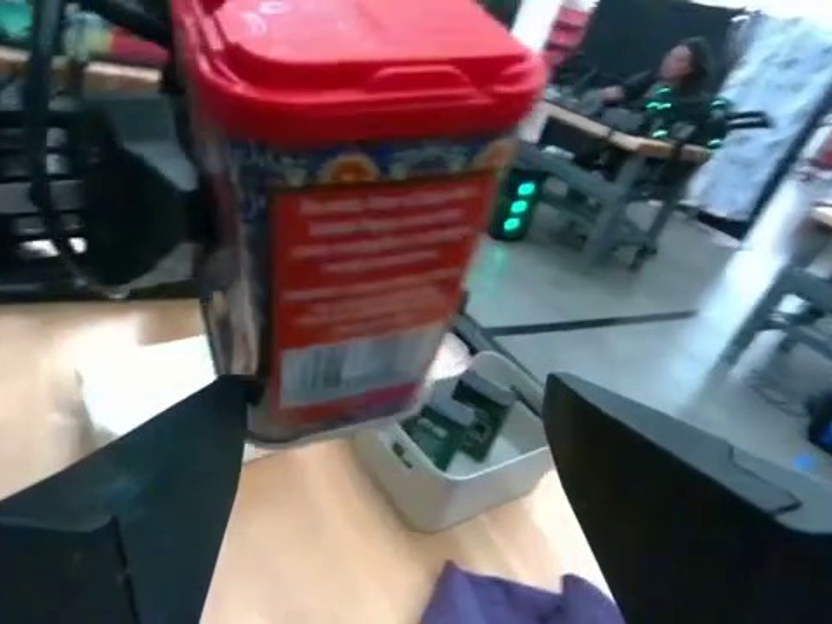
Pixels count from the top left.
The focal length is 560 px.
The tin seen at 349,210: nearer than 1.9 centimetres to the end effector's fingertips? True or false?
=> False.
